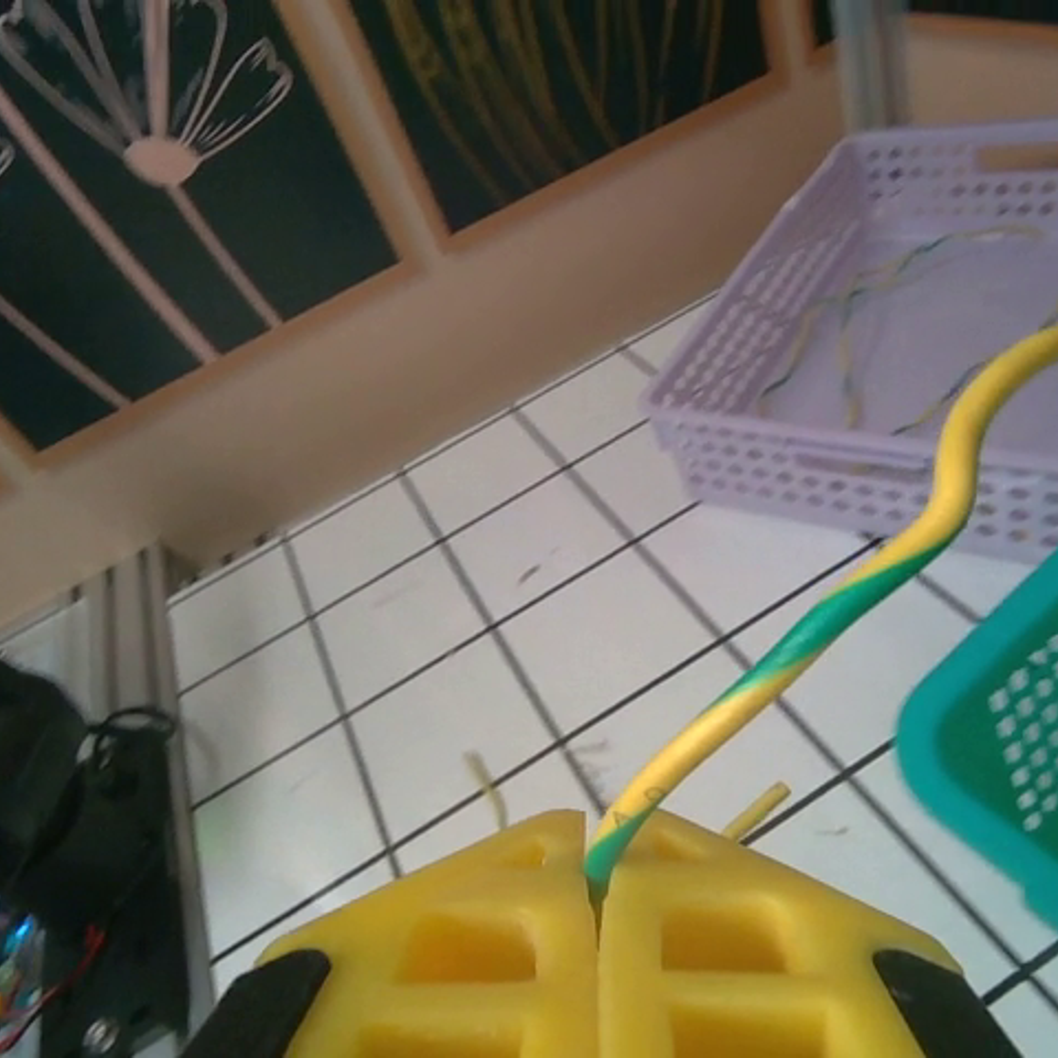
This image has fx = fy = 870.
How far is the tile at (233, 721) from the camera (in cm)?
52.0
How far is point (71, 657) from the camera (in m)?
0.633
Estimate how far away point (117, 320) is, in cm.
61.4
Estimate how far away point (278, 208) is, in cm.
62.2
